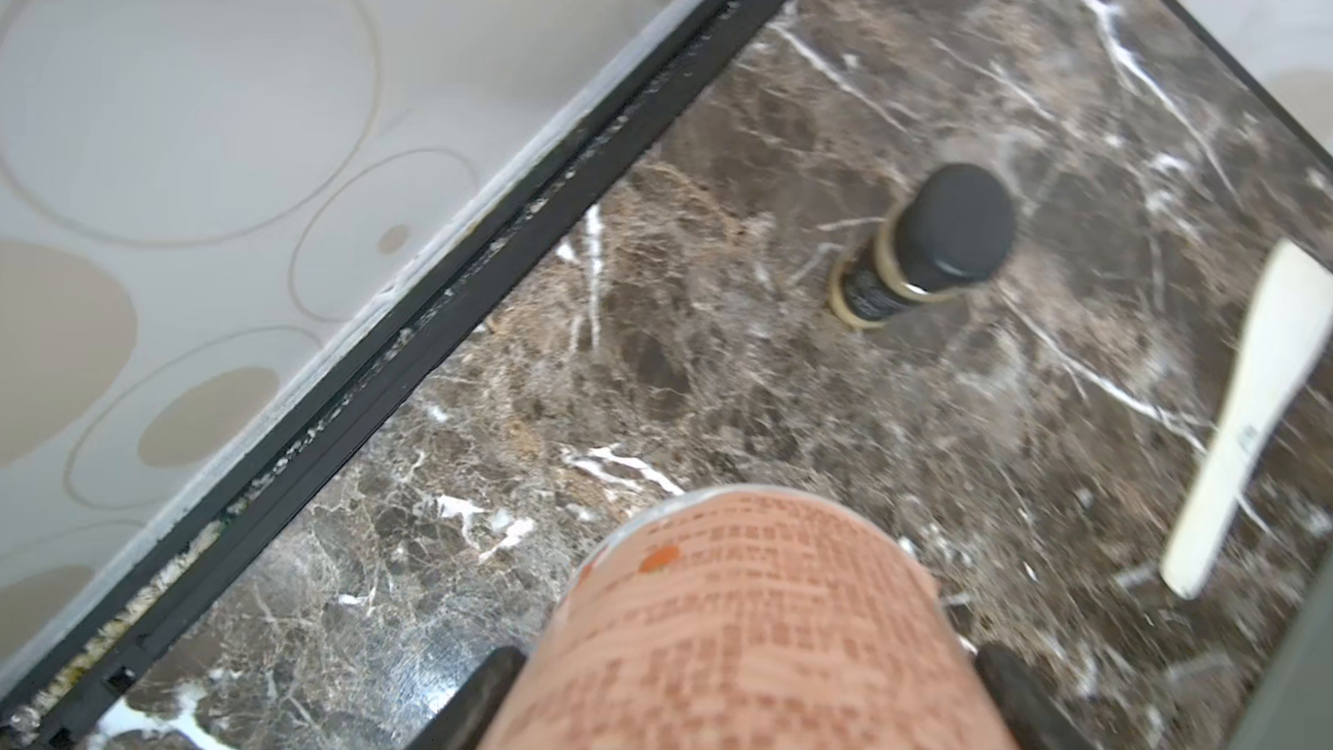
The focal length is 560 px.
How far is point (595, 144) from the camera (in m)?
0.342
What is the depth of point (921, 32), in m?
0.324
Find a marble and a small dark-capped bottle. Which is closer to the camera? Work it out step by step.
Marble: pixel (1006, 423), depth ~ 30.1 cm
Small dark-capped bottle: pixel (940, 244), depth ~ 19.3 cm
Depths: 19.3 < 30.1
Closer to the camera: small dark-capped bottle
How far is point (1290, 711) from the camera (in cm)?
28.3
